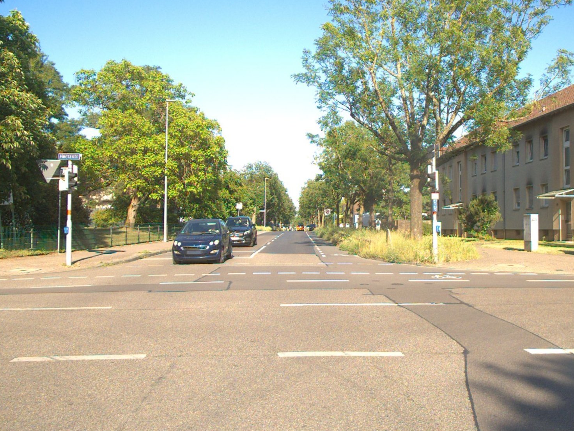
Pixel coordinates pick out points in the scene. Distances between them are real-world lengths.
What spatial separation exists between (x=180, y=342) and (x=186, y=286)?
611cm

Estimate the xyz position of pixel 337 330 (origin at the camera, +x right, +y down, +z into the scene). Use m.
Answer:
(0.68, 1.48, 8.45)

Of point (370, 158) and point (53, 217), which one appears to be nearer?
point (53, 217)

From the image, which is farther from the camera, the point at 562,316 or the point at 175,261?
the point at 175,261

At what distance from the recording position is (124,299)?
11.9 m

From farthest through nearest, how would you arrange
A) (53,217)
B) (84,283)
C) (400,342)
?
(53,217)
(84,283)
(400,342)

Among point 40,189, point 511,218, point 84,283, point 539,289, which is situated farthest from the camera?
point 511,218

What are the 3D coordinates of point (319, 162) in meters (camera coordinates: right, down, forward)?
(3.29, -5.03, 62.43)

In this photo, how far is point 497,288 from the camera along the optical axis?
512 inches

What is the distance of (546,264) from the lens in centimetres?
1963

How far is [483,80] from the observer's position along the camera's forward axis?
24553 millimetres

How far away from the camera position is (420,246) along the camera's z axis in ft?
71.1

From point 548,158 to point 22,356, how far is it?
3478 cm

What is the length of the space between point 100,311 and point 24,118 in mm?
13243

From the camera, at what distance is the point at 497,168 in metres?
44.2

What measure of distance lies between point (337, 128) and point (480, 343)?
154 feet

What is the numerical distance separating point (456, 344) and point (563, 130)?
3062 cm

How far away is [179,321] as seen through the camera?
9383mm

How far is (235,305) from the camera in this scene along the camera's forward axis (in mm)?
11115

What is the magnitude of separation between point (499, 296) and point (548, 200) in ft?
91.0

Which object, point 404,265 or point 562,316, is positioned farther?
point 404,265

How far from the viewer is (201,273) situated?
1734cm

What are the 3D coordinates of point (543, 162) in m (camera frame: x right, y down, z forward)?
(15.38, -3.00, 37.08)
